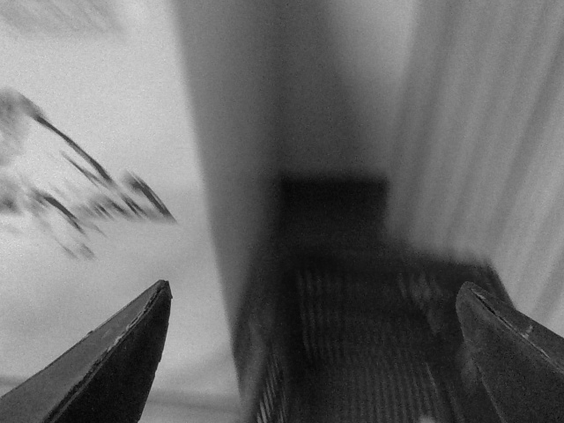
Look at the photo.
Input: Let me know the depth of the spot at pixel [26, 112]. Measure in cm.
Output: 27.7 cm.
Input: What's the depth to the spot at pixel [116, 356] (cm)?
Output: 7.3 cm.
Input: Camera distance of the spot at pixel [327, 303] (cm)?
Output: 63.7 cm.
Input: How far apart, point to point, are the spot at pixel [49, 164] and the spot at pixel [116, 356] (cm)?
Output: 29.3 cm.
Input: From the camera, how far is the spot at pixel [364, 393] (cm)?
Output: 62.3 cm.
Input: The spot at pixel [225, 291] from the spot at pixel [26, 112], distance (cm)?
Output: 25.3 cm.
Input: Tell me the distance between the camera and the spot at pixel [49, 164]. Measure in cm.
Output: 30.2 cm.
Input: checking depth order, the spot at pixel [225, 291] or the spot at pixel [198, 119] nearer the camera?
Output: The spot at pixel [198, 119].
